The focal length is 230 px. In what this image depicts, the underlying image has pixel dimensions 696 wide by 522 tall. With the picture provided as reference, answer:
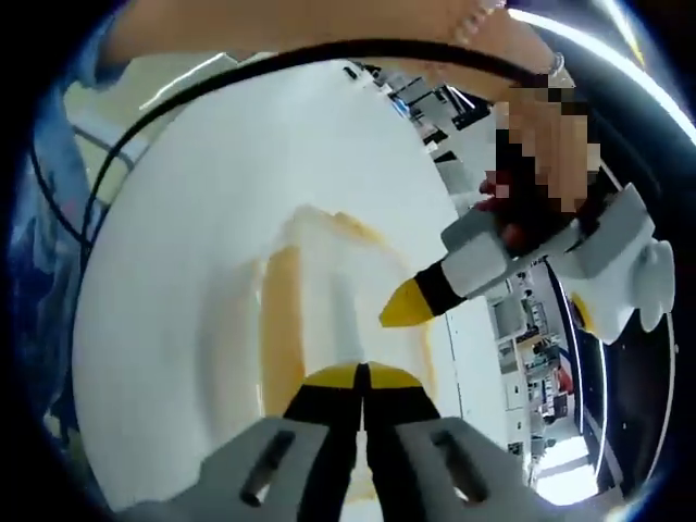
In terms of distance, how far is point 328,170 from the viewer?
341 millimetres

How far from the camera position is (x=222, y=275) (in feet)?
0.519

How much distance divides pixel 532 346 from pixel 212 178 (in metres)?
2.765

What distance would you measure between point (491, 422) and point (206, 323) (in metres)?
0.809

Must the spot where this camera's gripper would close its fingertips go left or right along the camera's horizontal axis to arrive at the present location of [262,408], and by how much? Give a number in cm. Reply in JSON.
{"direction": "left", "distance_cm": 8.7}

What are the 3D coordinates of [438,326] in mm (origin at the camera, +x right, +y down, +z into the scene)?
(155, 125, 429)

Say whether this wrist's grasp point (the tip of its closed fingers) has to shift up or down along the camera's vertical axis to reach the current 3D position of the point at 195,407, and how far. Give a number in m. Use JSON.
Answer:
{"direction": "down", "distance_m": 0.040}

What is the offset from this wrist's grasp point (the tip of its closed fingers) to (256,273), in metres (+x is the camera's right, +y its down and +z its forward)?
(-0.103, -0.047, 0.057)

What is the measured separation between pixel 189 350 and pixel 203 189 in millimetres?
140

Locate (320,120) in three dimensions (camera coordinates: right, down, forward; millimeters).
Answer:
(-84, -294, 394)

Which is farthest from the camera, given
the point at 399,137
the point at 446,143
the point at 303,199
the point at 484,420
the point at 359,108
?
the point at 446,143

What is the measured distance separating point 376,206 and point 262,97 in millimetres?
293

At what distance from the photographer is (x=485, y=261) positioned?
0.102m

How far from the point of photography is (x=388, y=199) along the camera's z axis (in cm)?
47.7

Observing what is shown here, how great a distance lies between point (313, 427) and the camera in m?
0.053

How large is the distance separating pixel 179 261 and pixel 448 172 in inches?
79.21

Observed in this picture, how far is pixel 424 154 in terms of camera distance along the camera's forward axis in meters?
1.272

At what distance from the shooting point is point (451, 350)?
441 millimetres

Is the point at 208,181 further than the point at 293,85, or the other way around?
the point at 293,85

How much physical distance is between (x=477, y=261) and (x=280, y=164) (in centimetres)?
25.5

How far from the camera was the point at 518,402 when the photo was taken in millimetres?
1534

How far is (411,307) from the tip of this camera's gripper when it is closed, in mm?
36

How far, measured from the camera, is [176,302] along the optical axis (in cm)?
12.1

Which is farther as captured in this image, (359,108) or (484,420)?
(359,108)

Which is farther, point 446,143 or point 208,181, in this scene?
point 446,143

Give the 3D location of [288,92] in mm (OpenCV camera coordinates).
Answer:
(-146, -343, 346)

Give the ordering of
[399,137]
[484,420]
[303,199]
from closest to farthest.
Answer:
[303,199] → [484,420] → [399,137]
